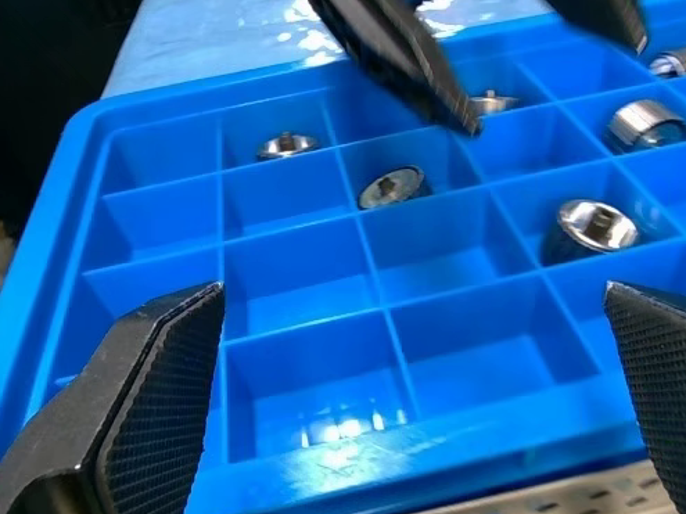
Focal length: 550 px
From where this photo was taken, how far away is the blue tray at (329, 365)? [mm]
around 194 millimeters
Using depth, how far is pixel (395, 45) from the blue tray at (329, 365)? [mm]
around 108 millimeters
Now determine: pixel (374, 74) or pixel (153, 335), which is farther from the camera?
pixel (374, 74)
